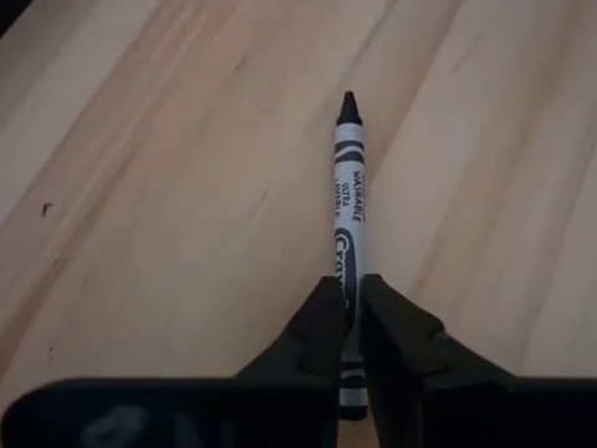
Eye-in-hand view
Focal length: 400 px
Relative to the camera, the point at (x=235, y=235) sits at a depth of 111mm.
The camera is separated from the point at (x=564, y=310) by 102mm.
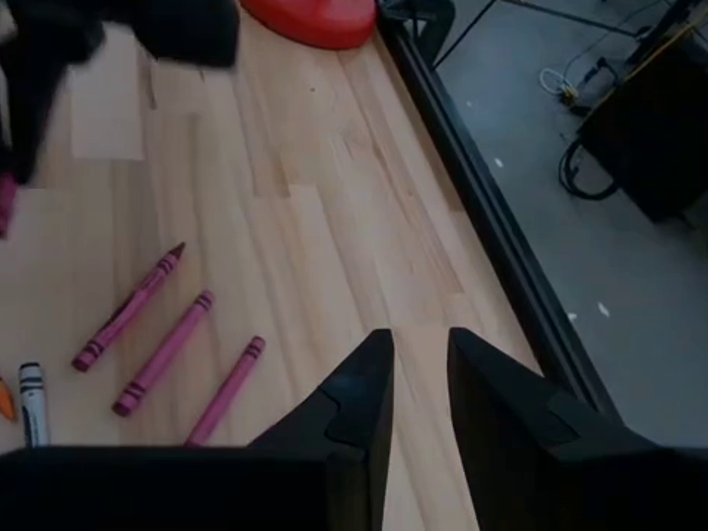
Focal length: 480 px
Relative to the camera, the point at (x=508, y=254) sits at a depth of 375mm.
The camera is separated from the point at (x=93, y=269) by 272mm.
